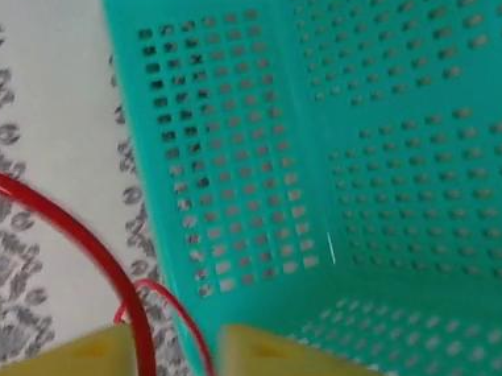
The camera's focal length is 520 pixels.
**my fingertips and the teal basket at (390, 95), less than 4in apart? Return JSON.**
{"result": false}

